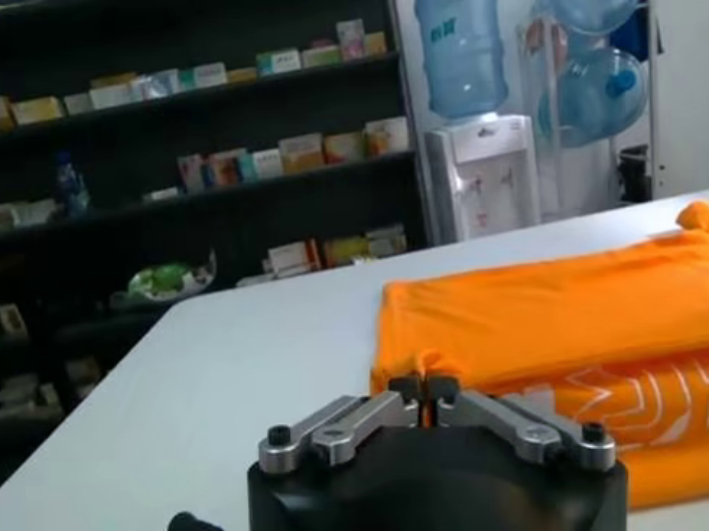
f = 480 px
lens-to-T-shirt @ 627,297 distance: 37.4cm
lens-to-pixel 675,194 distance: 191.3cm
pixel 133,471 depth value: 32.1cm
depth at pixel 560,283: 42.5cm
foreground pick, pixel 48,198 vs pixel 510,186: pixel 510,186
